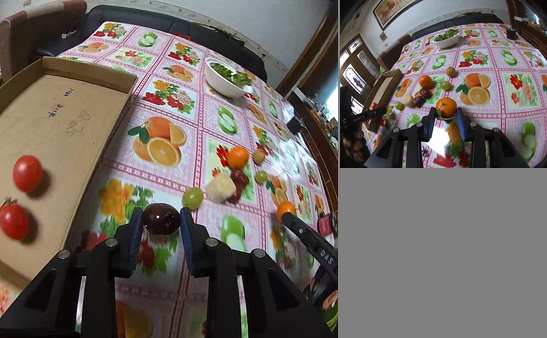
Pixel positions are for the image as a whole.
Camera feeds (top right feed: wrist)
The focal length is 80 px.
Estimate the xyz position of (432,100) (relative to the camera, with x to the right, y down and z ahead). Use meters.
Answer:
(-0.030, 0.027, 0.189)

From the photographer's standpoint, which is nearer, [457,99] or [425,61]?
[457,99]

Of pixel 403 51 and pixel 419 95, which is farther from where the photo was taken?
pixel 403 51

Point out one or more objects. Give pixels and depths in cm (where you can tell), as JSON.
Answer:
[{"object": "pale chunk", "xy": [408, 99], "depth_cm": 18.5}, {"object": "leaf", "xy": [438, 113], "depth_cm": 11.2}, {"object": "brown fruit", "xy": [450, 71], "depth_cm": 20.2}, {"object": "dark cup", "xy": [511, 33]}]

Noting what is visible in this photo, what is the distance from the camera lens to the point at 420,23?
49.60 inches

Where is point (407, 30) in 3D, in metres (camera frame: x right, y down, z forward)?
(-0.954, -1.458, 1.411)

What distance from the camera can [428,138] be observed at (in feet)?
0.214

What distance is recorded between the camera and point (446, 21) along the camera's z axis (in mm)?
1073

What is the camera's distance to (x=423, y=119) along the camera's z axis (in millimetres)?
89

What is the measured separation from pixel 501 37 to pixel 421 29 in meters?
1.654

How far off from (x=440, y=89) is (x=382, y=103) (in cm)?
23.7

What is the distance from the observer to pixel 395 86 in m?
0.299

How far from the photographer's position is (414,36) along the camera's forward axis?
53.16 inches

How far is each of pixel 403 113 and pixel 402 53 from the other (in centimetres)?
53.6

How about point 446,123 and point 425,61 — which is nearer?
point 446,123

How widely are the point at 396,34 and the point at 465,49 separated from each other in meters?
2.289

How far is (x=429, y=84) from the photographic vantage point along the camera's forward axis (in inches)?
8.07

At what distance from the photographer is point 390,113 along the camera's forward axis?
0.694 ft
